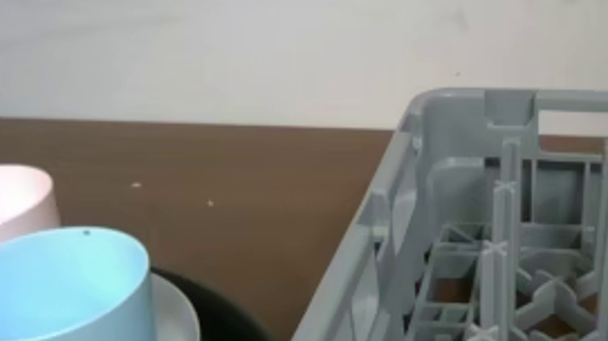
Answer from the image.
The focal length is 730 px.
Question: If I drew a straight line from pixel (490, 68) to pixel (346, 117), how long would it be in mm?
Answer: about 135 mm

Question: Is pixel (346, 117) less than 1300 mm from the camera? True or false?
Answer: true

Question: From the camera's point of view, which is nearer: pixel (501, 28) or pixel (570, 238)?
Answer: pixel (570, 238)

